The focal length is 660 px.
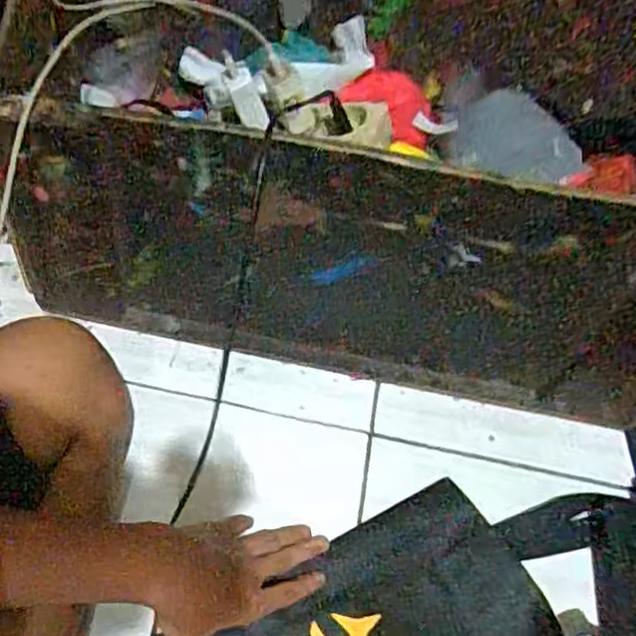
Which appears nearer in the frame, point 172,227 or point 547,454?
point 172,227

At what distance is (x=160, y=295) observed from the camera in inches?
23.94

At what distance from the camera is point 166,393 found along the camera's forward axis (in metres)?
0.61

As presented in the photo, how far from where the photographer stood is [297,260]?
570 mm

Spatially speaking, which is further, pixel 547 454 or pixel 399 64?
pixel 399 64

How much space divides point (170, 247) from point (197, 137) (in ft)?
0.40

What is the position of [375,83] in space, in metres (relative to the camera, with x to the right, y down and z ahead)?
(0.046, -0.232, 0.750)

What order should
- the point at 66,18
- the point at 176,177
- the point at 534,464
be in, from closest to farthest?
1. the point at 176,177
2. the point at 66,18
3. the point at 534,464

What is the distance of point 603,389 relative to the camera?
2.027ft

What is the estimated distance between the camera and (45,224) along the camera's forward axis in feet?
1.75

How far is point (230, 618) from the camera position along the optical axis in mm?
434

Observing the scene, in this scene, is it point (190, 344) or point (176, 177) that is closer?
point (176, 177)

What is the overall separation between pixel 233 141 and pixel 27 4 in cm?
24.1

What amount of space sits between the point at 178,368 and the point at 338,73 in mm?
342

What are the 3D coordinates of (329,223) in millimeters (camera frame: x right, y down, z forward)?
(2, -68, 536)

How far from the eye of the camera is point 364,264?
0.57m

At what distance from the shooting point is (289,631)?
0.50 meters

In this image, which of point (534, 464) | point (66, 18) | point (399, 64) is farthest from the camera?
point (399, 64)

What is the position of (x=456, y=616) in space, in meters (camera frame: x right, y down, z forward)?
(0.107, 0.243, 0.541)

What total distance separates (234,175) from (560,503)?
390mm

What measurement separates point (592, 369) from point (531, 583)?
18.2 cm

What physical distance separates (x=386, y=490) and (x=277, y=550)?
0.411ft

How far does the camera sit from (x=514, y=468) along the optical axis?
626 mm
